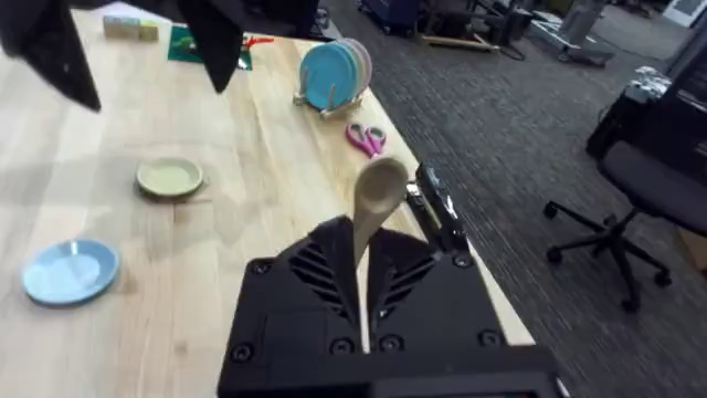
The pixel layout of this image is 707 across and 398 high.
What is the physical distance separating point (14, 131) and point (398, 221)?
533 mm

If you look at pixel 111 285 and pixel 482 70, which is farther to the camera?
pixel 482 70

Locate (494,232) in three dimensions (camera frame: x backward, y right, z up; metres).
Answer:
(-2.086, 0.702, -0.204)

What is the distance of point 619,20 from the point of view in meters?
6.375

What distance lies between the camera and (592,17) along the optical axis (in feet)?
15.107

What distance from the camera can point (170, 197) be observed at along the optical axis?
1.703ft

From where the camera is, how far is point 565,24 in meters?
4.750

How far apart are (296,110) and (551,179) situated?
7.604 ft

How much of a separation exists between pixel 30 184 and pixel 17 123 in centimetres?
12.9

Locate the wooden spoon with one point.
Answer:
(373, 210)

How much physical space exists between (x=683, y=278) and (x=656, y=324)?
20.88 inches

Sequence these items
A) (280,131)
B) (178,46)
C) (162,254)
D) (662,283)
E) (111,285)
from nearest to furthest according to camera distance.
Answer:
1. (111,285)
2. (162,254)
3. (280,131)
4. (178,46)
5. (662,283)

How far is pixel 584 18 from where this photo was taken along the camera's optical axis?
459.1 centimetres

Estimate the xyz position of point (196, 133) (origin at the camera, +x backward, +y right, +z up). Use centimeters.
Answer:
(-63.0, -25.3, 9.4)

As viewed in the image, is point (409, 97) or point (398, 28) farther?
point (398, 28)

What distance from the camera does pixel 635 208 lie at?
5.953ft

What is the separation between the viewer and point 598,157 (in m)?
2.961

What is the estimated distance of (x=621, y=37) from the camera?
5701mm
